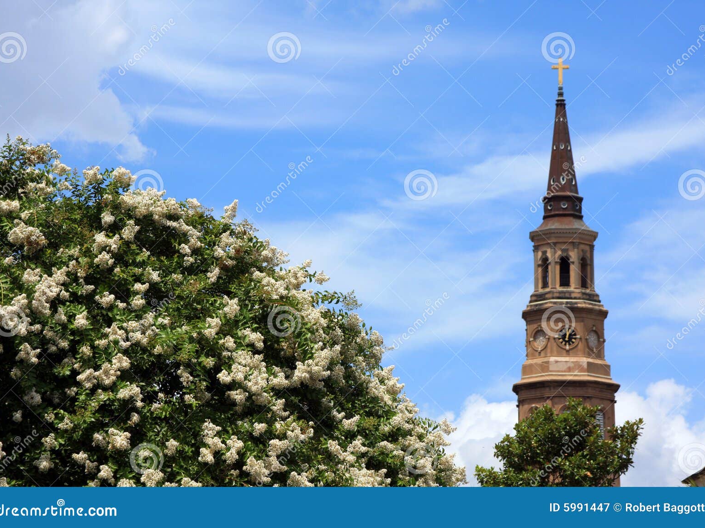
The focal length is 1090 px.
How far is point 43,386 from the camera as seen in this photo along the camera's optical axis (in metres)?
17.1

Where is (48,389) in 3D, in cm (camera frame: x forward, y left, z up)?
(1714, 478, -199)

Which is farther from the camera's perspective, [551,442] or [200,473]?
[551,442]

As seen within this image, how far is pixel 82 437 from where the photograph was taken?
55.5 feet

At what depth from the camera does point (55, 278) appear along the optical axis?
17845mm

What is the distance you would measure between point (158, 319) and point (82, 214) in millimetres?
3106

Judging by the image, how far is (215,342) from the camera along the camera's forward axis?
17.9m

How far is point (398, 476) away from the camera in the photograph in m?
20.1

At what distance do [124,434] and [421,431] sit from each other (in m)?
6.85

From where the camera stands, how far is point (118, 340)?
1747cm

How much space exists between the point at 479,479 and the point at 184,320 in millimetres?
40524

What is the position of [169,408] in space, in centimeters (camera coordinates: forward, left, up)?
(1731, 291, -230)

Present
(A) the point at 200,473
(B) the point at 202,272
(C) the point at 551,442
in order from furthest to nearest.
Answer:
(C) the point at 551,442 → (B) the point at 202,272 → (A) the point at 200,473

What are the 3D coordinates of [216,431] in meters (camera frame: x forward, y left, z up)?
(17.16, 2.14, -2.64)

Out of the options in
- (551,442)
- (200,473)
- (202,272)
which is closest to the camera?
(200,473)

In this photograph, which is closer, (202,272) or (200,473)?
(200,473)

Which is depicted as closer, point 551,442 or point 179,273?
point 179,273

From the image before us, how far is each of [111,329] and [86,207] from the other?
354 centimetres

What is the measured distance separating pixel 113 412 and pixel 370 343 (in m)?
5.78

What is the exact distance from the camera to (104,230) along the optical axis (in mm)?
19579

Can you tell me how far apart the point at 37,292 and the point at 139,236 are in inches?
126

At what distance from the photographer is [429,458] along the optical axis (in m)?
20.6

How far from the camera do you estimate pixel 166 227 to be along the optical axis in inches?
791
